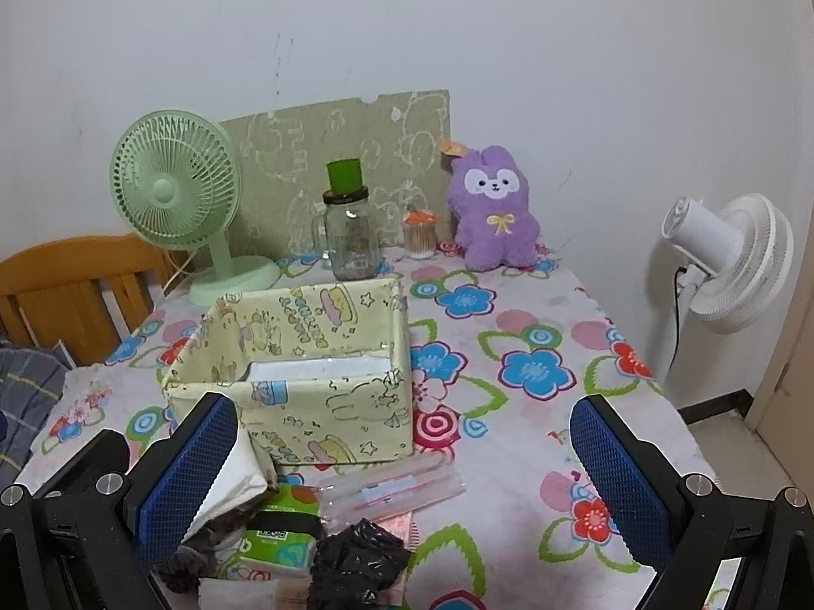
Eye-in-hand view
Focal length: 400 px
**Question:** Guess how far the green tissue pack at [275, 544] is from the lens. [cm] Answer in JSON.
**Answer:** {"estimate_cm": 21.9}

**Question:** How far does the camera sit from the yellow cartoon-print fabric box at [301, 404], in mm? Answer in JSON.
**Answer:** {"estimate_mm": 273}

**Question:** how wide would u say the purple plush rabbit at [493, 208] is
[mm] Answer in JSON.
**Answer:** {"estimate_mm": 124}

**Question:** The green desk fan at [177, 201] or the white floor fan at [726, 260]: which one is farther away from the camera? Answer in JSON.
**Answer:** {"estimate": "white floor fan"}

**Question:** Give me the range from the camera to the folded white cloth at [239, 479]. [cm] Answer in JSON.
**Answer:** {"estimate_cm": 22.4}

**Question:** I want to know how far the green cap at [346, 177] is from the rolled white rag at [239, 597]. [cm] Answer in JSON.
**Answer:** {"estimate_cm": 53.4}

